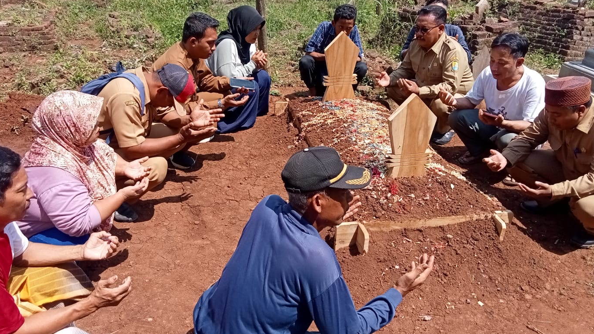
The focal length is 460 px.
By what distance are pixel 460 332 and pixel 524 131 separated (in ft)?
7.46

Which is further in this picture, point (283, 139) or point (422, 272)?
point (283, 139)

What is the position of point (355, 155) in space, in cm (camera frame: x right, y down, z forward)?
(55, -11, 441)

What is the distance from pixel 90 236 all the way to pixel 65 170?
0.45 meters

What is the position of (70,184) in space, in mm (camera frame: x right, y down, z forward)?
(-1415, 110, 2843)

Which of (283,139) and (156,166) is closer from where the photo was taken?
(156,166)

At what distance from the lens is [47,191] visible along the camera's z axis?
8.98ft

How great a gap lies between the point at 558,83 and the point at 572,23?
6.48 meters

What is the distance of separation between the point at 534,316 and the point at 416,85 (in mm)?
3072

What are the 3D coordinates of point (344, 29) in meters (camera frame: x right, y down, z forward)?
(0.63, -1.83, 6.17)

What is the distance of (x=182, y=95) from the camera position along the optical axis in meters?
3.97

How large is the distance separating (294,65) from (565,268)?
5.71m

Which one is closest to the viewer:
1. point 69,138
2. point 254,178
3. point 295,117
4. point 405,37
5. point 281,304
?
point 281,304

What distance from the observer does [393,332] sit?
9.89ft

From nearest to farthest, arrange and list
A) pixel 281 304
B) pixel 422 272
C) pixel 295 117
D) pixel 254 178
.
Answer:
pixel 281 304, pixel 422 272, pixel 254 178, pixel 295 117

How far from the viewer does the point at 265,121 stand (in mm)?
6227

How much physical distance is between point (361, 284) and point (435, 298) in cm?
52

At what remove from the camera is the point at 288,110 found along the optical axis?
6319 mm

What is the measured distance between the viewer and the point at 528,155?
14.3ft

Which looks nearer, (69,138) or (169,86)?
(69,138)

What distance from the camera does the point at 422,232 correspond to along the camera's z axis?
3679mm

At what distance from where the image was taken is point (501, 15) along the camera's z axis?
10.6 m

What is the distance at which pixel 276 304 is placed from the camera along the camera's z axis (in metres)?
1.91
